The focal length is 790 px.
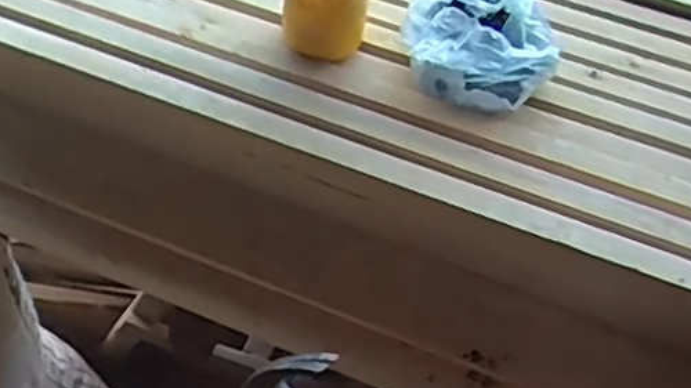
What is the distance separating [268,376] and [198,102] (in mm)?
343

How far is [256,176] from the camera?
87.9cm

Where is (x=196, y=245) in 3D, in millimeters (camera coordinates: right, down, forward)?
(-187, 64, 990)

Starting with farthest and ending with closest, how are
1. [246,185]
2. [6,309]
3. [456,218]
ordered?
[6,309]
[246,185]
[456,218]

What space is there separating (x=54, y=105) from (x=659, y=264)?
666 mm

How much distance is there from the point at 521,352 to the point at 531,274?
8.1cm

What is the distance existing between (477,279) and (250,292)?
0.25m

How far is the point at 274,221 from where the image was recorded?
925mm

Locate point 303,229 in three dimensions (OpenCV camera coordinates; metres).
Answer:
(-0.049, 0.042, 0.918)

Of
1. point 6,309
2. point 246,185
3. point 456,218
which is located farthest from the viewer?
point 6,309

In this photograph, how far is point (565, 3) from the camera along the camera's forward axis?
992 mm

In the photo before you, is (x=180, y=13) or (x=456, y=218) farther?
(x=180, y=13)

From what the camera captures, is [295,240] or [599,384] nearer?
[599,384]

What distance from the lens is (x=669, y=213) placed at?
31.91 inches

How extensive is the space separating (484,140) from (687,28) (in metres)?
0.34

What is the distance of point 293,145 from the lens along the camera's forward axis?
2.666ft

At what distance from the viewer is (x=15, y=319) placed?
110.8 cm

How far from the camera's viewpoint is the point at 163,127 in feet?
2.83

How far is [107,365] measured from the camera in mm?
1487

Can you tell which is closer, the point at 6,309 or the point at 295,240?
the point at 295,240

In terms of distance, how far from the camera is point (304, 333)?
32.43 inches

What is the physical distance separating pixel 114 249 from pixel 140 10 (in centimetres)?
27.9

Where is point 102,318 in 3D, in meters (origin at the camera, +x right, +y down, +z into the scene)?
(-0.474, 0.243, 1.522)
